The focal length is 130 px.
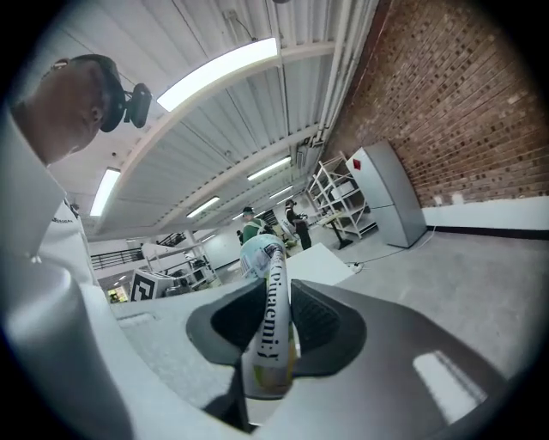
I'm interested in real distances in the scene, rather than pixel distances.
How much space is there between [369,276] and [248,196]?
4.569 m

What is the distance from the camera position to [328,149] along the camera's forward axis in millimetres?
3190

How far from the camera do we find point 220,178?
2.872m

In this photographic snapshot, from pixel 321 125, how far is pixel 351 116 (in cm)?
59.0

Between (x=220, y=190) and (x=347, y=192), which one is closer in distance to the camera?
(x=347, y=192)

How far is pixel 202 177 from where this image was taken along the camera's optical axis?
8.494 ft

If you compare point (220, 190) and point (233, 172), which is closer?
point (233, 172)

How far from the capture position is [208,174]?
2.643 m

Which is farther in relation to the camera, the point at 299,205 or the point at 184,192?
the point at 299,205

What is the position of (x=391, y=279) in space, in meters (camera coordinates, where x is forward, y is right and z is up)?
(1.081, 1.229, -0.688)

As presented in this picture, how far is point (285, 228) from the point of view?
294.1 cm

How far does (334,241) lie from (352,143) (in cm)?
239.3

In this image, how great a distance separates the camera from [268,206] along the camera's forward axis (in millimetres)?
5567

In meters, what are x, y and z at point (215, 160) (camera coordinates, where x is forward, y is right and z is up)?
(2.332, -1.265, 1.127)

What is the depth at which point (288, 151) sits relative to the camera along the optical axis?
340.5 centimetres

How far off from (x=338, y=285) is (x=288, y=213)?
7.971 ft

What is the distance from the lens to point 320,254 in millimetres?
963
